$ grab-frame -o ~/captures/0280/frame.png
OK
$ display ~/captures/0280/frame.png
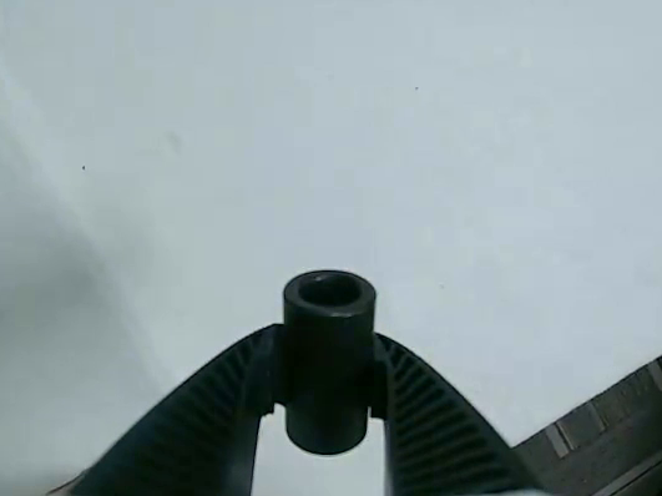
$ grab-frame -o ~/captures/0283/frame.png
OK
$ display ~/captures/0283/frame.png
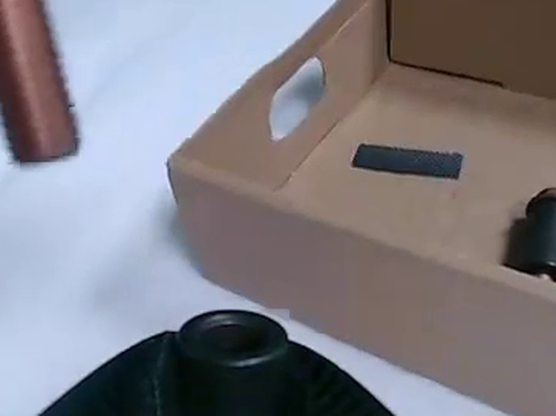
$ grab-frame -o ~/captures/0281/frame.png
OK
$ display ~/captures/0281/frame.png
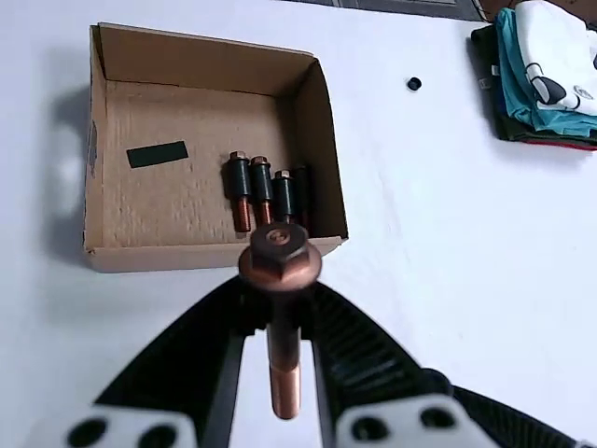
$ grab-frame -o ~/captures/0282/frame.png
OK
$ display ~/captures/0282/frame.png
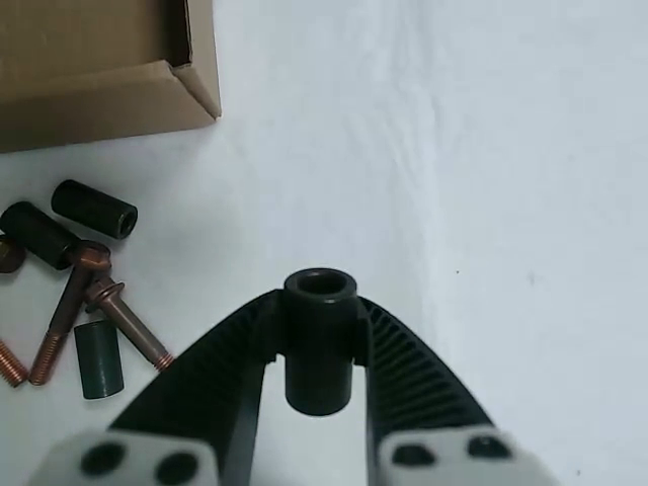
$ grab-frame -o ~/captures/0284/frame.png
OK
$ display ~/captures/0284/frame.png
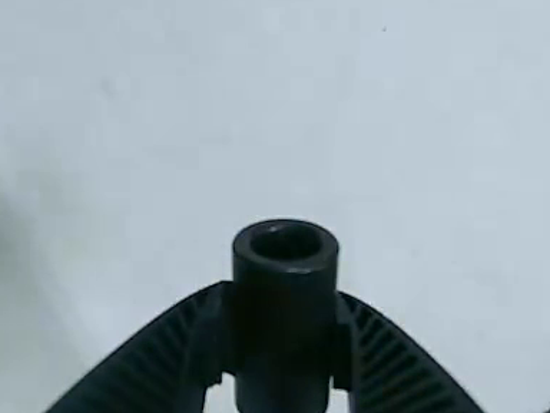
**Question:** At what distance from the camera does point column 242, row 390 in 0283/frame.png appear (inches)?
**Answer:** around 4.9in

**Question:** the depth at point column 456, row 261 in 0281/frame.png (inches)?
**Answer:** around 18.0in

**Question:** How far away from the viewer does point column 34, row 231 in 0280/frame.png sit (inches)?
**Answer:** around 8.8in

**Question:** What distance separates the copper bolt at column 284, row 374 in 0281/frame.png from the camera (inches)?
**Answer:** around 5.6in

